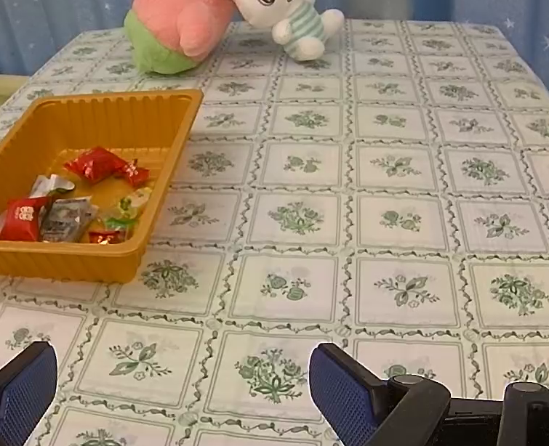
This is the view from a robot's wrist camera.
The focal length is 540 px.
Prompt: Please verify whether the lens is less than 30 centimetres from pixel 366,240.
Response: No.

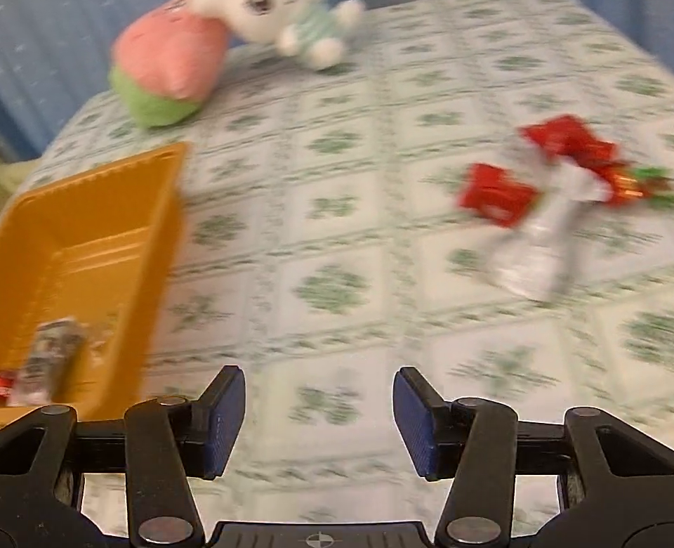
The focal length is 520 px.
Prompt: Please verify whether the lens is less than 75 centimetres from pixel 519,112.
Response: Yes.

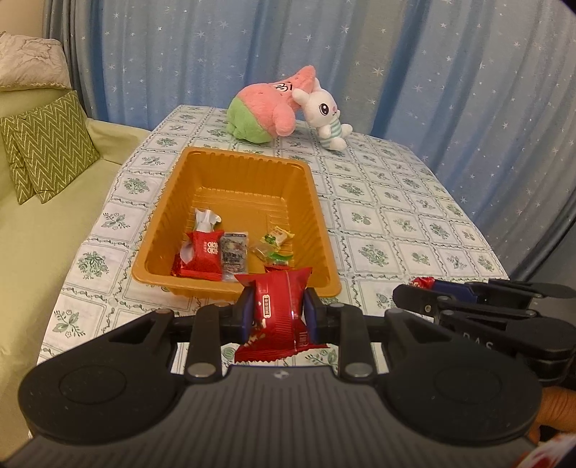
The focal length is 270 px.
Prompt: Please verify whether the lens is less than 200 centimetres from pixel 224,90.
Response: Yes.

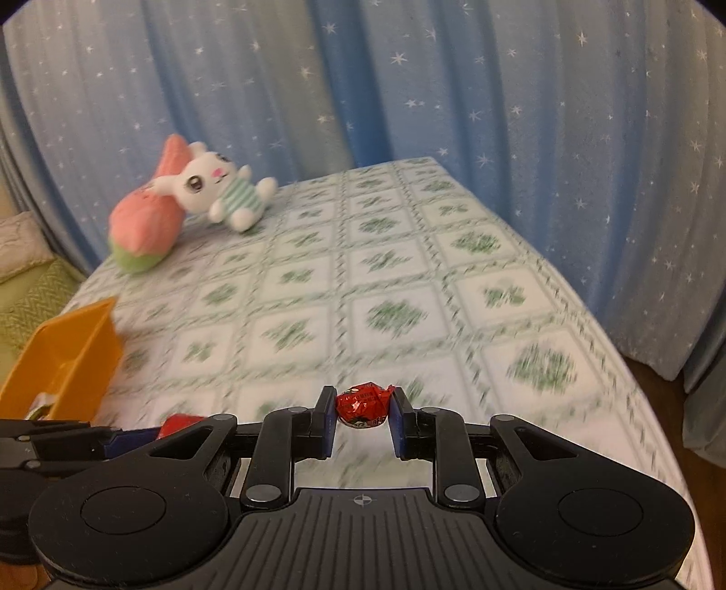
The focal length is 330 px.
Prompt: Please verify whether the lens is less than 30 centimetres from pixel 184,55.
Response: No.

